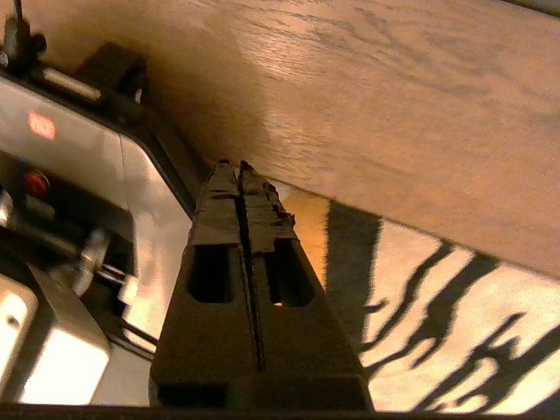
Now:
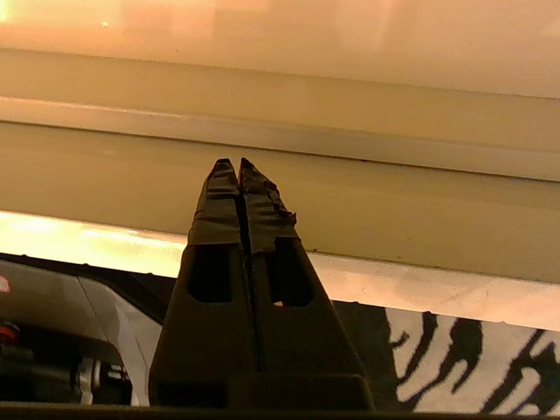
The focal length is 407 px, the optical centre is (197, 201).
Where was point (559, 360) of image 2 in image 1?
[516, 354]
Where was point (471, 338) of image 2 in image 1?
[444, 317]
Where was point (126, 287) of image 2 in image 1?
[160, 158]
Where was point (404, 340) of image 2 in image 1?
[382, 305]
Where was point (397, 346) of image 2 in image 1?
[374, 310]
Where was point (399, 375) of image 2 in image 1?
[368, 339]
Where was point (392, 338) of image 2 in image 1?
[371, 302]
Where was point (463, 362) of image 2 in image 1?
[430, 340]
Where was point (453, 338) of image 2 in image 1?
[428, 313]
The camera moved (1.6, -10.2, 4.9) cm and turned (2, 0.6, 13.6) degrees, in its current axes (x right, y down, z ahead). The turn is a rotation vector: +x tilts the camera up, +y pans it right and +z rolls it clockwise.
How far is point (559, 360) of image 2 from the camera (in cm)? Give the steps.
Match in image 1: (516, 354)
Lens distortion: small
With the camera's turn undone = (516, 354) rotated by (-2, -0.6, -13.6) degrees = (541, 289)
Shift in y = 289 - 360 = -71 px
Pixels from centre = 289 - 201 = 88 px
Depth = (focal length × move down - pixels from centre × move ahead) / shift = (407 × (-10.2) - 88 × 4.9) / (-71) = (-4151.4 - 431.2) / (-71) = -4582.6 / (-71) = 64.5 cm
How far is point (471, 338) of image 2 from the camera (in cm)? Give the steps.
Match in image 1: (444, 317)
Lens distortion: small
With the camera's turn undone = (444, 317) rotated by (-2, -0.6, -13.6) degrees = (462, 270)
Shift in y = 270 - 338 = -68 px
Pixels from centre = 270 - 201 = 69 px
Depth = (focal length × move down - pixels from centre × move ahead) / shift = (407 × (-10.2) - 69 × 4.9) / (-68) = (-4151.4 - 338.1) / (-68) = -4489.5 / (-68) = 66.0 cm
